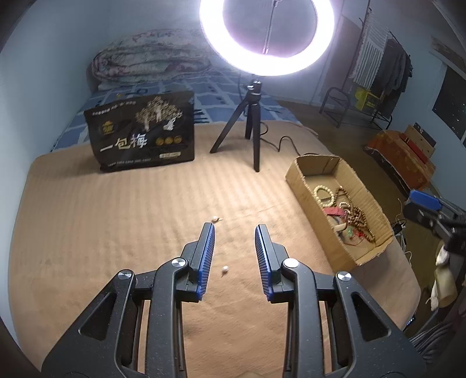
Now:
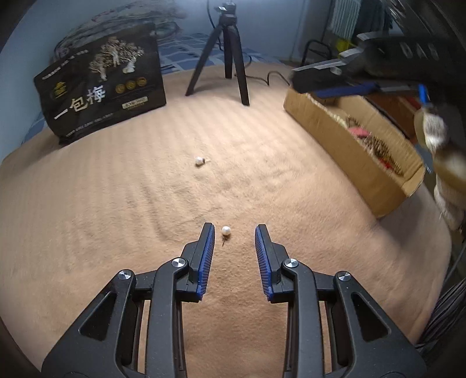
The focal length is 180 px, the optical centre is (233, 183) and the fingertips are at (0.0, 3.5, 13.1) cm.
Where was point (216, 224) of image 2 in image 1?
[219, 263]
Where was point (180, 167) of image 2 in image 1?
[201, 221]
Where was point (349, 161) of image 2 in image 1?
[322, 232]
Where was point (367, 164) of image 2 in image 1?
[332, 238]
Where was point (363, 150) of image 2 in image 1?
[331, 228]
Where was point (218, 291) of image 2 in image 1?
[216, 303]
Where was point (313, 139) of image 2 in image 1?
[301, 209]
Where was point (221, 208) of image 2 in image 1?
[224, 254]
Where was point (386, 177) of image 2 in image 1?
[343, 250]
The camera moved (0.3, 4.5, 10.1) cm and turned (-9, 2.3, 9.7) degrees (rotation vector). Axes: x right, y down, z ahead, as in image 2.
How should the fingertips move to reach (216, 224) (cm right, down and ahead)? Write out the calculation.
Same point in image 1: (219, 263)
Lens distortion: small
Corrected for the turn = (219, 263) rotated by (9, -2.3, -9.7) degrees = (223, 233)
Parallax in y = 233 - 224 = 9 px, too small to triangulate
Depth ≈ 16.9 cm
Right of the camera = (x - centre x) · depth / focal length = (216 - 233) · 16.9 / 180 = -1.6 cm
Down from the camera = (y - centre y) · depth / focal length = (224 - 183) · 16.9 / 180 = 3.8 cm
Offset = (right, down, depth) - fingertips = (-1.6, 3.8, 16.9) - (0.0, 3.5, 13.1) = (-1.6, 0.3, 3.8) cm
Between the fingers? no
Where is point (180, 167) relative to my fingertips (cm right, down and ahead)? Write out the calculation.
Same point in image 1: (201, 221)
Lens distortion: too large to triangulate
Depth ≈ 20.6 cm
Right of the camera ≈ -6.3 cm
Down from the camera ≈ -1.9 cm
Offset = (right, down, depth) - fingertips = (-6.3, -1.9, 20.6) - (0.0, 3.5, 13.1) = (-6.3, -5.4, 7.5) cm
Between the fingers? no
